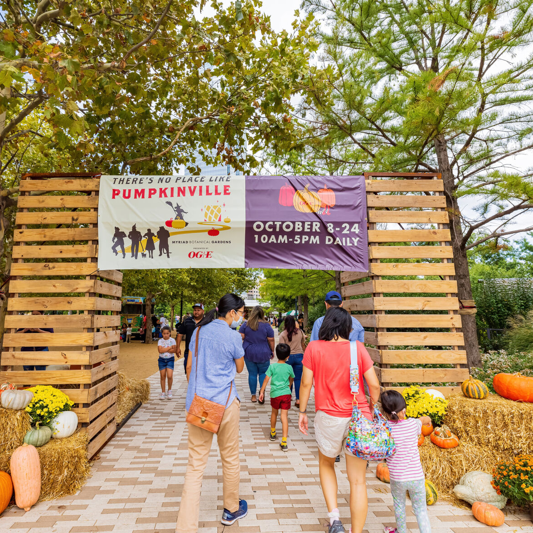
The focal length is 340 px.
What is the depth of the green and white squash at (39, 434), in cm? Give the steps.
Edges: (38, 421), (27, 444)
Actual size ≈ 29.1 cm
Apparent size = √((38 − 27)² + (444 − 421)²) = 25 px
Depth = focal length × actual size / apparent size = 340 × 29.1 / 25 = 395.8 cm
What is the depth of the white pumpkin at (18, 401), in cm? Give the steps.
Edges: (0, 397), (31, 399)
Actual size ≈ 36.9 cm
Apparent size = √((31 − 0)² + (399 − 397)²) = 31 px
Depth = focal length × actual size / apparent size = 340 × 36.9 / 31 = 404.7 cm
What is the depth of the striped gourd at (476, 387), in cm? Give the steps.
Edges: (461, 388), (487, 388)
Actual size ≈ 33.4 cm
Apparent size = 487 − 461 = 26 px
Depth = focal length × actual size / apparent size = 340 × 33.4 / 26 = 436.8 cm
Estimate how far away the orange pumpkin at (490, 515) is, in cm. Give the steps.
Edges: (471, 507), (504, 521)
Actual size ≈ 33.2 cm
Apparent size = √((504 − 471)² + (521 − 507)²) = 36 px
Depth = focal length × actual size / apparent size = 340 × 33.2 / 36 = 313.6 cm
